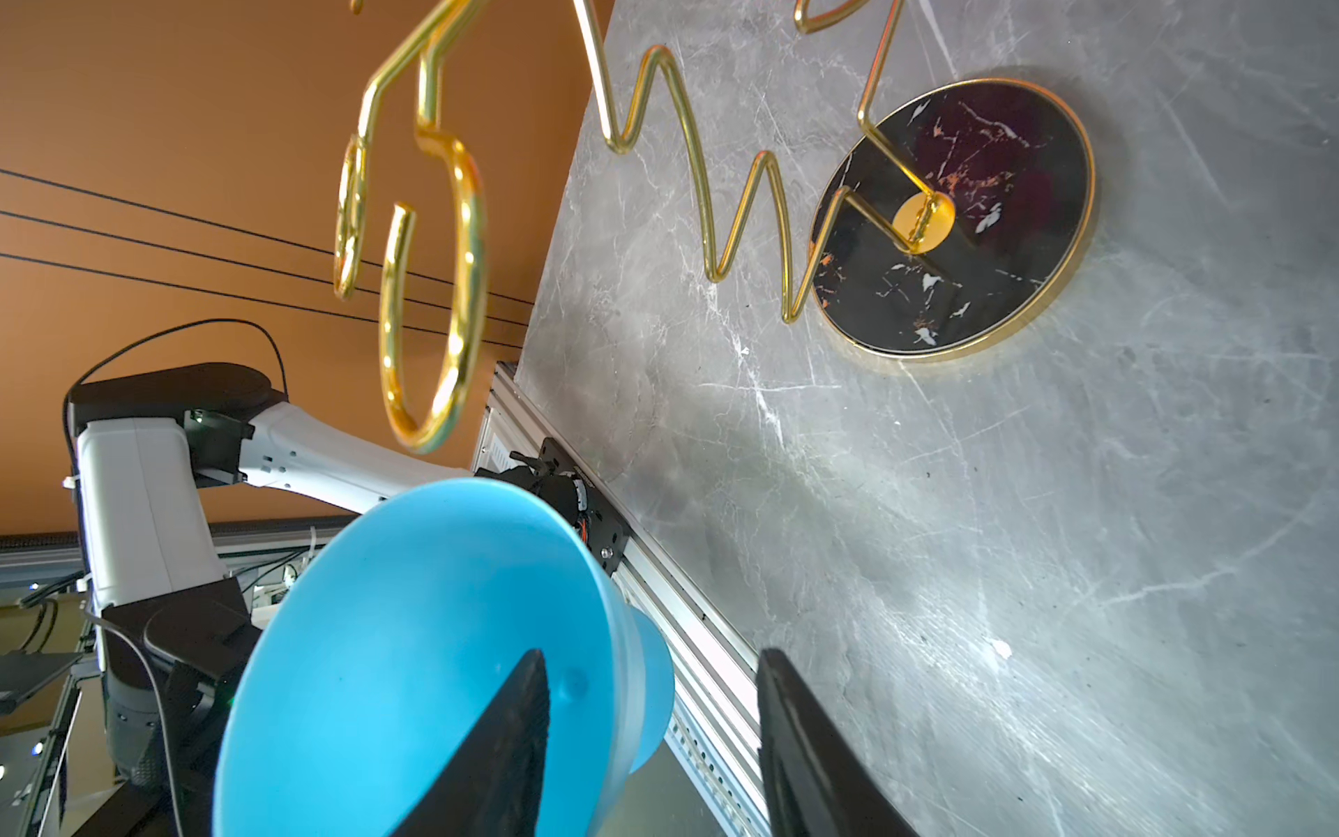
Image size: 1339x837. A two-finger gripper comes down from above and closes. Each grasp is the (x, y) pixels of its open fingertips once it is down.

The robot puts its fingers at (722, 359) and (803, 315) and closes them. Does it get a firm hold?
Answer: No

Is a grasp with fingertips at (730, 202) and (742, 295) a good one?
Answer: No

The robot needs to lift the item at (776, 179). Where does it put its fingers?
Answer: [[703, 271], [774, 223]]

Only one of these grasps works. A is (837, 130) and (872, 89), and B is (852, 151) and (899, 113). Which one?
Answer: B

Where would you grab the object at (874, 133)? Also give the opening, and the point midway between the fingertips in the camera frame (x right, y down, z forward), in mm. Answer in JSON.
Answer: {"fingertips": [[858, 158], [901, 118]], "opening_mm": 31, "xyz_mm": [147, -163, 307]}

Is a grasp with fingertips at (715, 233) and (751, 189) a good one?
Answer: No

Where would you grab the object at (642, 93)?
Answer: [[681, 158], [717, 112]]

